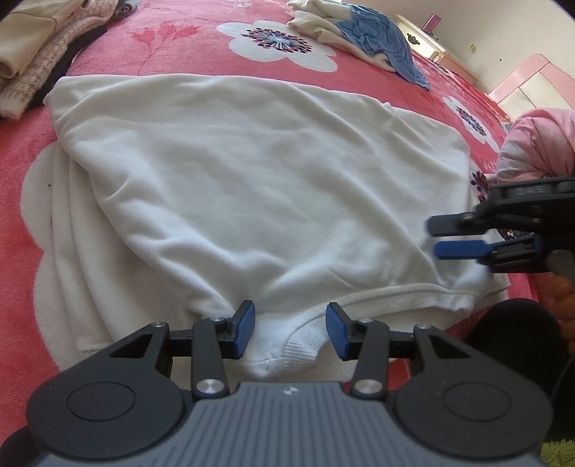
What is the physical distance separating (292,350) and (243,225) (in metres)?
0.08

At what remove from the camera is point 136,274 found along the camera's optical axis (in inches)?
5.56

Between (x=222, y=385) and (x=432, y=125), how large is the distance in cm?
40.4

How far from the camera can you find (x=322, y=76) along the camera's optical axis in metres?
0.35

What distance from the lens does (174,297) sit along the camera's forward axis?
144 millimetres

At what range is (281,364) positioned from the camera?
0.14 metres

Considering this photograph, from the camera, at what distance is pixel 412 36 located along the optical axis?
3.621ft

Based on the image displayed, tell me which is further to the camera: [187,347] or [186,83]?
[186,83]

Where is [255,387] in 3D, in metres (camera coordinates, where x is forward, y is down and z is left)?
(0.061, 0.035, 0.008)

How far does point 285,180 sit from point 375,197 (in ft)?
0.25

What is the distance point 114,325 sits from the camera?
0.410 feet

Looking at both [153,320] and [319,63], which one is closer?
[153,320]

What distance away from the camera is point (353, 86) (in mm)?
368

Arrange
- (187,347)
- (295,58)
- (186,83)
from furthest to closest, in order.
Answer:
(295,58), (186,83), (187,347)

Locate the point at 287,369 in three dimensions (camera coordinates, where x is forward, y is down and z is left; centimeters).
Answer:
(13.5, 6.6, 0.1)

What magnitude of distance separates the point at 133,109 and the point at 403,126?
0.29m

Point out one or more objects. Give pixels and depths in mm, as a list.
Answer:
- white sweater (251, 172): 186 mm

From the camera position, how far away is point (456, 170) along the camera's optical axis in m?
0.28
